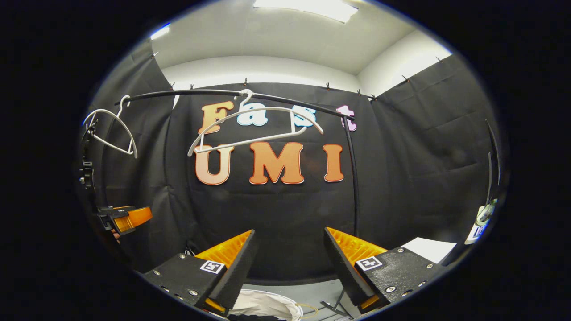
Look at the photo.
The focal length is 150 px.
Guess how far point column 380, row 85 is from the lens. I'd estimate 170.1 centimetres.
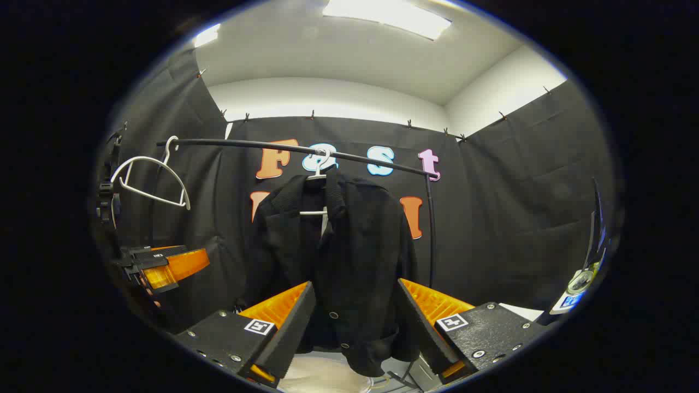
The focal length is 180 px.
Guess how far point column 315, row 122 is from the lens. I'd estimate 128.0 centimetres.
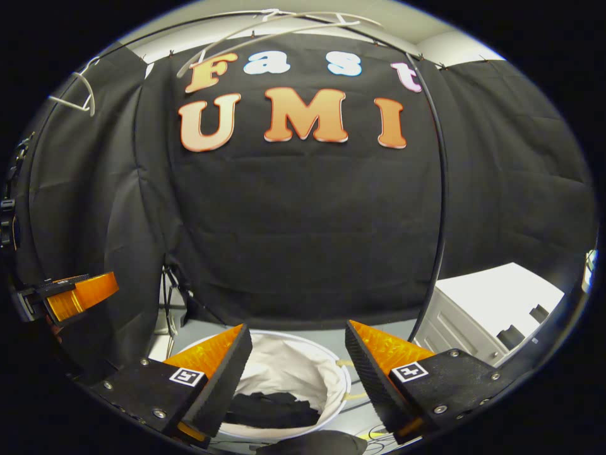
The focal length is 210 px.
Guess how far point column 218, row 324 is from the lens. I'd estimate 92.0 centimetres.
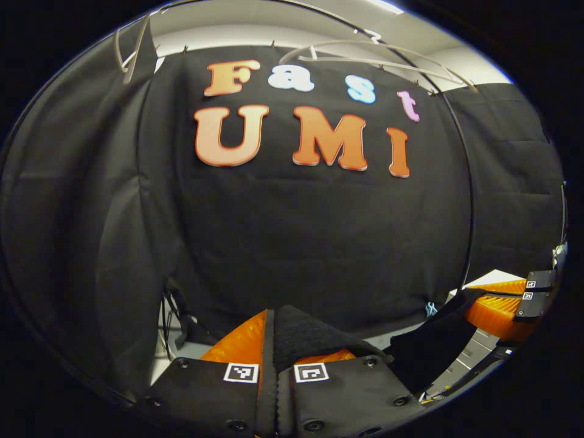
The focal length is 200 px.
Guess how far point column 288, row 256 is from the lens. I'd estimate 76.0 centimetres.
